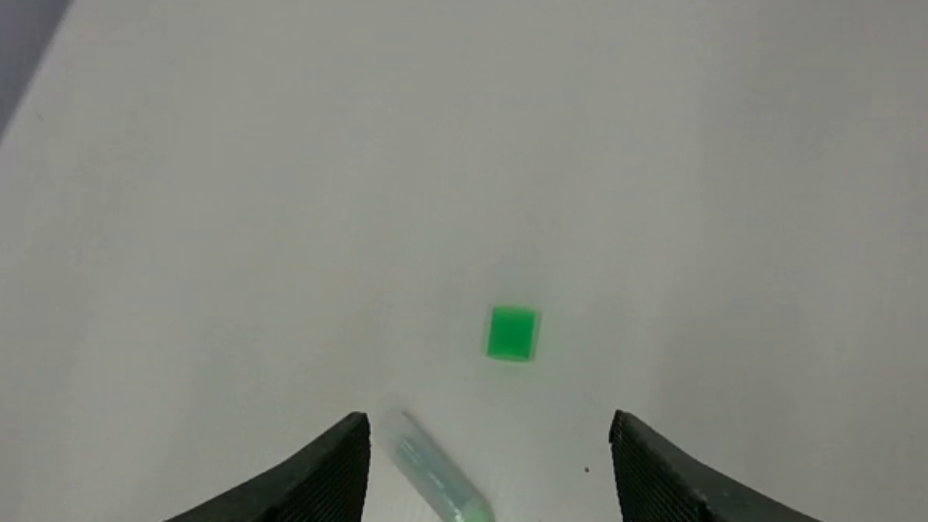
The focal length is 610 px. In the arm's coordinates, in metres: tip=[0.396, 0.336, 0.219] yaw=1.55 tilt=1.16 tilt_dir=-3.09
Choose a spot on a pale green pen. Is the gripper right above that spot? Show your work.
Pale green pen: at (421, 458)
Spot straight below the gripper: (556, 483)
Error right in the picture ≈ -0.078 m
Error up in the picture ≈ 0.015 m
Picture right, in the arm's axes = (cos(yaw), sin(yaw)) = (cos(1.55), sin(1.55)) = (0.021, 1.000)
Picture up, in the arm's axes = (-sin(yaw), cos(yaw)) = (-1.000, 0.021)
Move = error right * picture right + error up * picture up = -0.078 * (0.021, 1.000) + 0.015 * (-1.000, 0.021) = (-0.017, -0.078) m
Target = tip + move = (0.396, 0.336) + (-0.017, -0.078) = (0.379, 0.258) m
Distance to move = sqrt((-0.017)^2 + (-0.078)^2) = 0.080 m
Lined up (within 0.02 m)? 0.080 >= 0.02, so no
